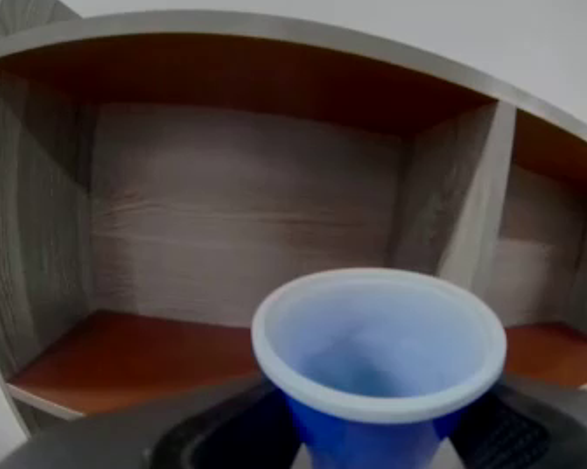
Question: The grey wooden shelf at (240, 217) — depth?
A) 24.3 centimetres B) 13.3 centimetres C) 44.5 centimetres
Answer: A

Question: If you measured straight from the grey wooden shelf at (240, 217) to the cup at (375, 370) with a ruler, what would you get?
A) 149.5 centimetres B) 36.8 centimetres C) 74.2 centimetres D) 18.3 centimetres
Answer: D

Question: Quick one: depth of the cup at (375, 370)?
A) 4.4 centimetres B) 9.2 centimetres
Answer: B

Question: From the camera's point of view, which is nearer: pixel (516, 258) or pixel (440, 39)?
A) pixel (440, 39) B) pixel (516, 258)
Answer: A

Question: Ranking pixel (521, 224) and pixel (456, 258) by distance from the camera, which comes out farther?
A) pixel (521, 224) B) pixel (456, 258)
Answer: A

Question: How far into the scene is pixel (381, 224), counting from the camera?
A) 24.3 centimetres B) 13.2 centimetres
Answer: A

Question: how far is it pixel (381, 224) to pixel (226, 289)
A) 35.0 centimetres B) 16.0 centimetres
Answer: B

